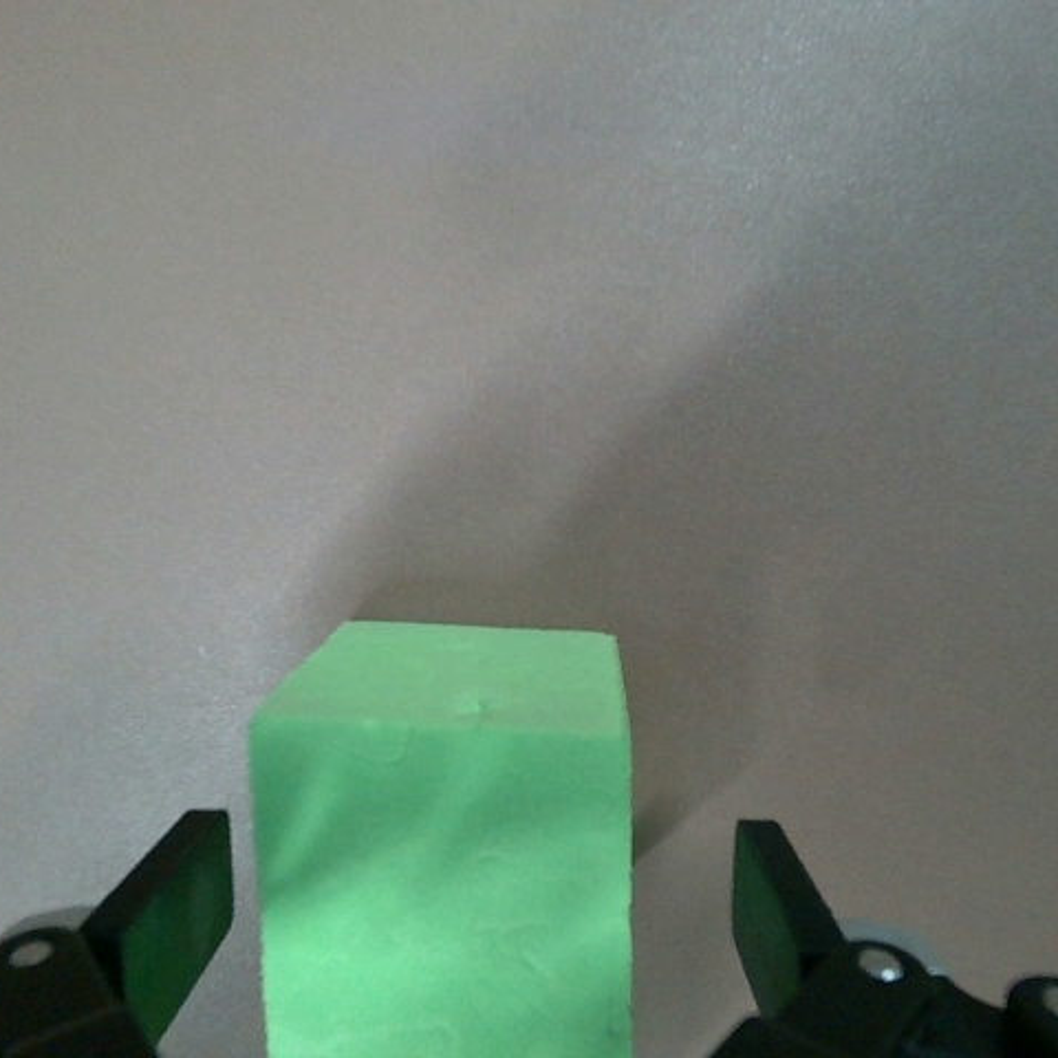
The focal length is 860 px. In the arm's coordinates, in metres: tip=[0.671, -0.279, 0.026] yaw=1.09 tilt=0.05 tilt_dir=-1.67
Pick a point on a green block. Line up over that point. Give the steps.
Green block: pixel (439, 765)
Where the gripper would land: (484, 861)
Error right in the image ≈ -0.002 m
Error up in the image ≈ 0.030 m
Image right, in the arm's axes = (cos(yaw), sin(yaw)) = (cos(1.09), sin(1.09)) = (0.462, 0.887)
Image up, in the arm's axes = (-sin(yaw), cos(yaw)) = (-0.887, 0.462)
Move = error right × image right + error up × image up = -0.002 × (0.462, 0.887) + 0.030 × (-0.887, 0.462) = (-0.028, 0.012) m
Target = tip + move = (0.671, -0.279) + (-0.028, 0.012) = (0.643, -0.267) m
Length of the move = √((-0.028)² + 0.012²) = 0.030 m
Lined up already (within 0.02 m)? 0.030 ≥ 0.02, so no
